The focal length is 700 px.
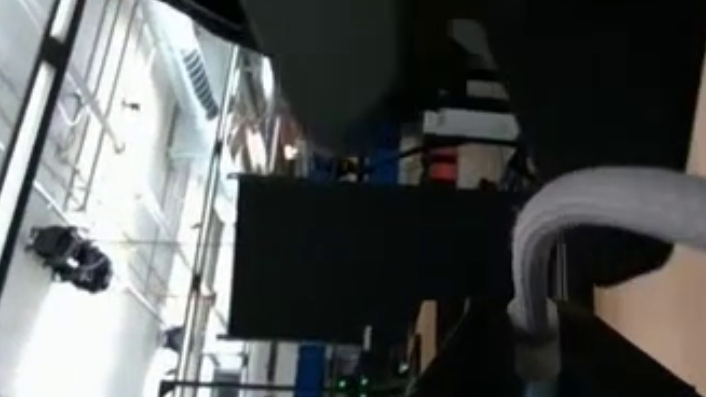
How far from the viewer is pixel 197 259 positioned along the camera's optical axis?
429.4 cm

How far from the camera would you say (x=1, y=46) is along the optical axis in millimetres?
3182

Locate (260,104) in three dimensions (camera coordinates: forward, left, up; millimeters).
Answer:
(4587, 570, 595)

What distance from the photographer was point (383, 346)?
248.7 cm

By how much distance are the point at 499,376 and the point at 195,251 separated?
4.351 m

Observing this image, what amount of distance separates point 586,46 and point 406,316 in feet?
8.258

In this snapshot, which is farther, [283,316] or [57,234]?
[57,234]

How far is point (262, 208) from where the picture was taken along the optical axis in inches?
108.00

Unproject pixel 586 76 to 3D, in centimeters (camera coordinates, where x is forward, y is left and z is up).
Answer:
(10.0, -3.4, 1.8)

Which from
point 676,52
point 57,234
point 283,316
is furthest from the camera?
point 57,234

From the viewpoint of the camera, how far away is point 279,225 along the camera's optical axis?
2712 mm

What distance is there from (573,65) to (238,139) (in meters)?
4.447

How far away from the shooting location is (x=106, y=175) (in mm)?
3877

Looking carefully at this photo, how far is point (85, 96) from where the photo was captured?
3732mm

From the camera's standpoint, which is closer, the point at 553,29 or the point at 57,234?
the point at 553,29

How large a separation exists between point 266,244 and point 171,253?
180.9 cm

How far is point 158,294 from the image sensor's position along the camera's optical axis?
4293 mm

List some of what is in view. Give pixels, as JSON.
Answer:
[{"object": "cable", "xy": [670, 234]}]
